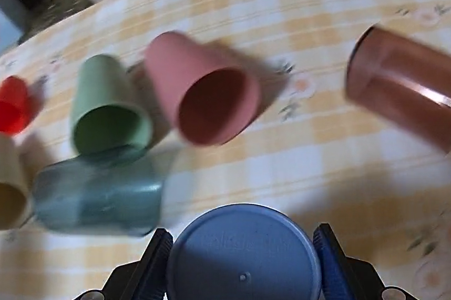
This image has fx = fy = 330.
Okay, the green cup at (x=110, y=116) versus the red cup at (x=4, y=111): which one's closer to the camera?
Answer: green cup
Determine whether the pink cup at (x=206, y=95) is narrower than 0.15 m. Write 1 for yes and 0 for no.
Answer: 1
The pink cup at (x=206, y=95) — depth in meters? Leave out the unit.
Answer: 0.285
